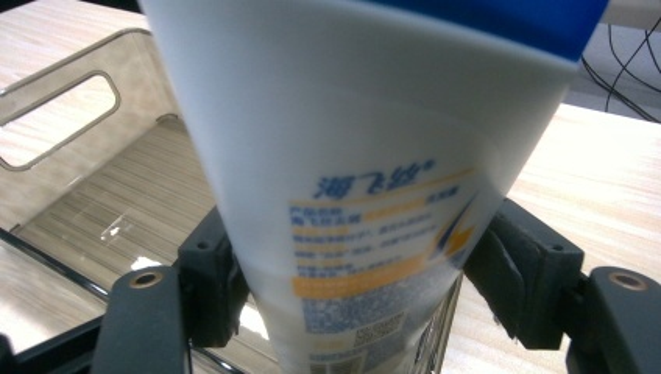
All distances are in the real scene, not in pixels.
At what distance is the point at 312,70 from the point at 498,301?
0.240ft

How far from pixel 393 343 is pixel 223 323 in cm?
3.9

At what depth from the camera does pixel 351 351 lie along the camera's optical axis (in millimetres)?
75

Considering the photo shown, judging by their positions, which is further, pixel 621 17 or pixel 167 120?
pixel 621 17

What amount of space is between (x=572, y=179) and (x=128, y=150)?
0.340 metres

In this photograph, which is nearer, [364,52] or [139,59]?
[364,52]

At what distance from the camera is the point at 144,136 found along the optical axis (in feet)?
0.914

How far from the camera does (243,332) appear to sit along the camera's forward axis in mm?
179

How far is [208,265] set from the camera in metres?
0.069

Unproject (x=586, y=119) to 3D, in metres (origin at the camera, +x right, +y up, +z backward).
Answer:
(0.225, 0.059, -0.294)

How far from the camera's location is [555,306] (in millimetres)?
70

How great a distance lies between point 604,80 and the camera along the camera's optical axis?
143.1cm

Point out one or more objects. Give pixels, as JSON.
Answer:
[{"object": "white tube", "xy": [367, 170]}]

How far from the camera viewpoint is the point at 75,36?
403 mm

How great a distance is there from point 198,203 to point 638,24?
147.0cm

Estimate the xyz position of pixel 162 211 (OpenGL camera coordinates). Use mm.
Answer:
(-114, -17, -230)

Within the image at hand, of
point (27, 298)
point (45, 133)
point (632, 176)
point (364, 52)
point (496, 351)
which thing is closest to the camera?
point (364, 52)

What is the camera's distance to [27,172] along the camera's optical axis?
213 millimetres
